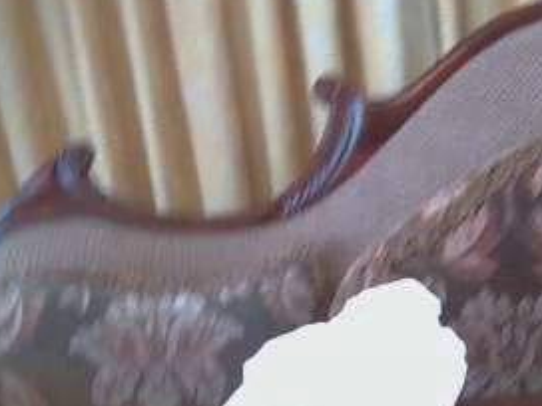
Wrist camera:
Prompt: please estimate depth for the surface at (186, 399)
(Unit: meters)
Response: 1.449 meters

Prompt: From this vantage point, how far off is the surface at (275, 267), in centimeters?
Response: 154.2 centimeters

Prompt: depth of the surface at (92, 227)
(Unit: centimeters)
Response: 173.3 centimeters

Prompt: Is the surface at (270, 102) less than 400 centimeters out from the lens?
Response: Yep

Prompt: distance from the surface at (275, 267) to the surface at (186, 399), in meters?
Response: 0.306 meters

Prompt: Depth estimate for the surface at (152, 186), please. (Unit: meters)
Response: 2.306 meters

